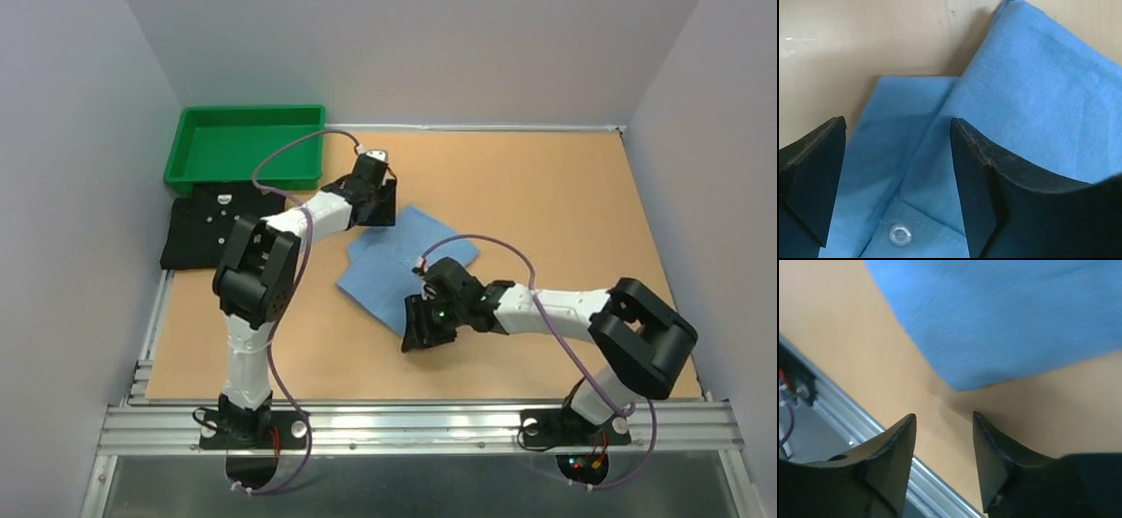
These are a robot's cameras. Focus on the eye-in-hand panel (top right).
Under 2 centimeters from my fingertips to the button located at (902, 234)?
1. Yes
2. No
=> 2
